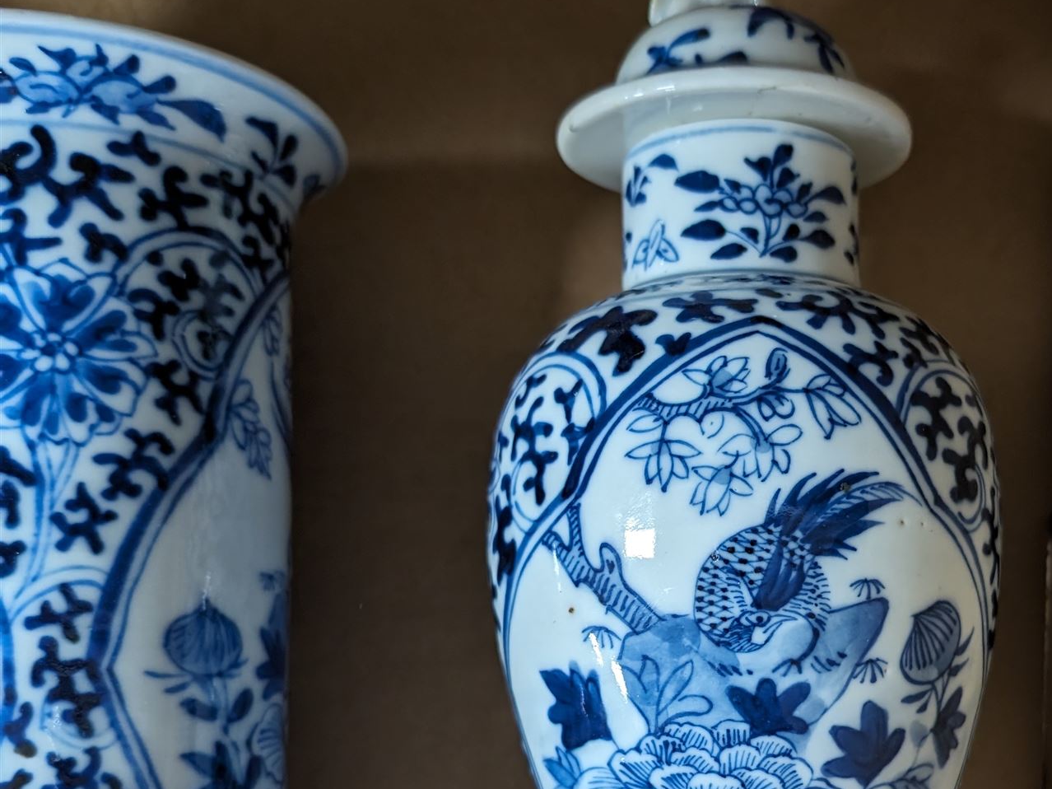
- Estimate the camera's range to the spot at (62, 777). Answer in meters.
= 0.379
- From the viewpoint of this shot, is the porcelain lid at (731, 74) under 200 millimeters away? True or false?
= False.
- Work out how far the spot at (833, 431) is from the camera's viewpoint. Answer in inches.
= 15.1
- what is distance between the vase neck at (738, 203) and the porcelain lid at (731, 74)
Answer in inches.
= 1.0
